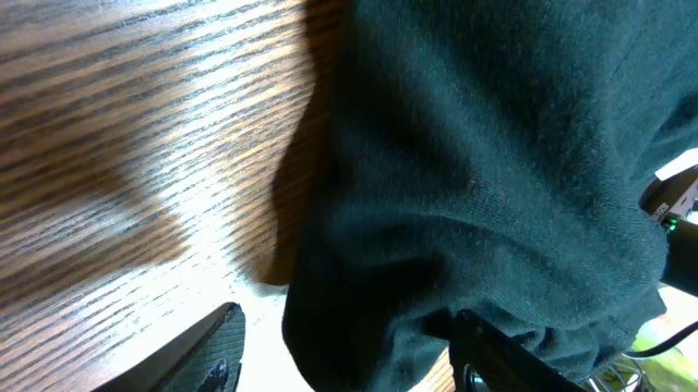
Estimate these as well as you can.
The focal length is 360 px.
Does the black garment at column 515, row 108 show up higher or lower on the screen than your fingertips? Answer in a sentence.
In the image, the black garment at column 515, row 108 appears higher than the fingertips.

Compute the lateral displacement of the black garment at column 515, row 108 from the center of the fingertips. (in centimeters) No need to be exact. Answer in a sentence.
To line the gripper up with the black garment at column 515, row 108, it needs to move 5 cm right.

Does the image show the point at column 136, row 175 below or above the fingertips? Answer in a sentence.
In the image, the point at column 136, row 175 is above the fingertips.

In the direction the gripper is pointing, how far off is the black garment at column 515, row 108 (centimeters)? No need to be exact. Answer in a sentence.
The forward distance from the fingertips along the gripper's pointing direction to the black garment at column 515, row 108 is 3 cm.

